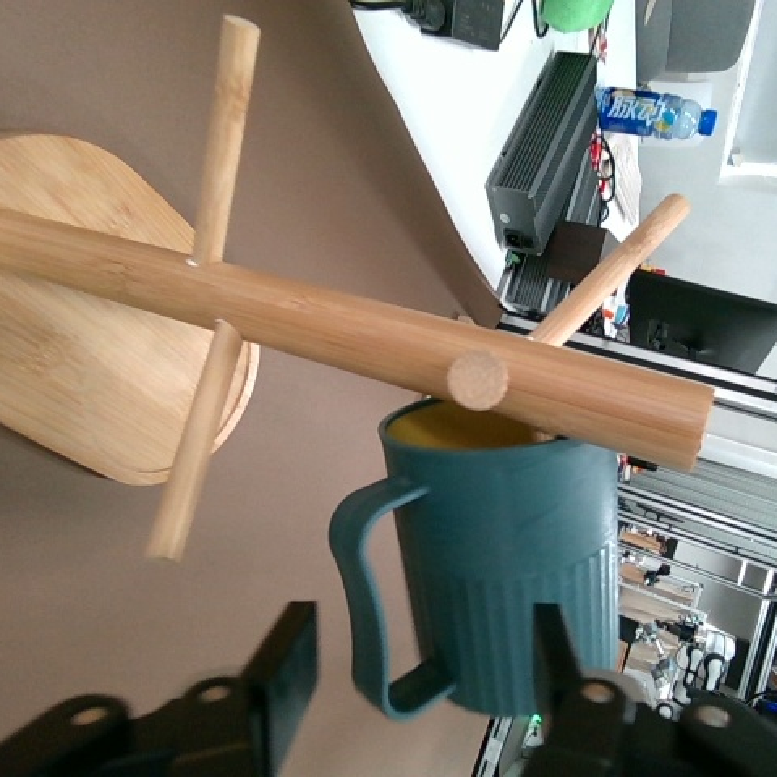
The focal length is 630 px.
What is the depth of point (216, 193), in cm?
20.0
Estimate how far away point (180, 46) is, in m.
0.316
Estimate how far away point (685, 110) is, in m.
0.983
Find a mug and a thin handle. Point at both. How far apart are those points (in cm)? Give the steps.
Mug: pixel (504, 517), depth ~ 18.0 cm
Thin handle: pixel (180, 494), depth ~ 18.1 cm
Gap across the image ~ 9.4 cm
Depth gap = 18.1 - 18.0 = 0.1 cm
Straight-line distance = sqrt(gap across the image**2 + depth gap**2) = sqrt(9.4**2 + 0.1**2) = 9.4 cm
